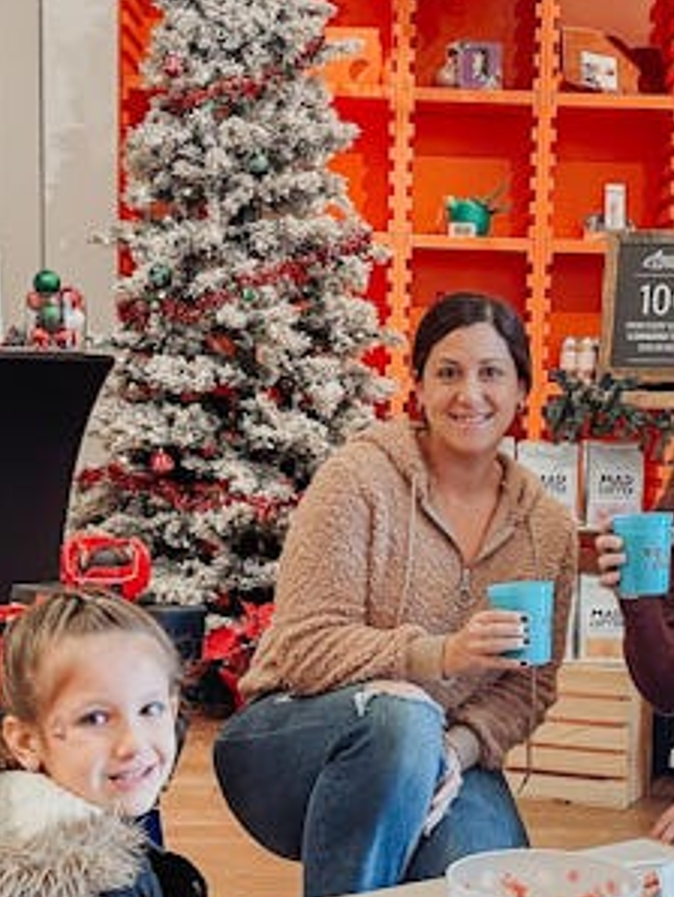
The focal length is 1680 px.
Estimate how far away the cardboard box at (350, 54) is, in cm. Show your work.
Edges: (351, 26), (351, 89)
Physical size: about 22.7 cm
Size in the image = 89 - 26 = 63 px
Depth = focal length * physical size / size in the image = 1680 * 22.7 / 63 = 605.3 cm
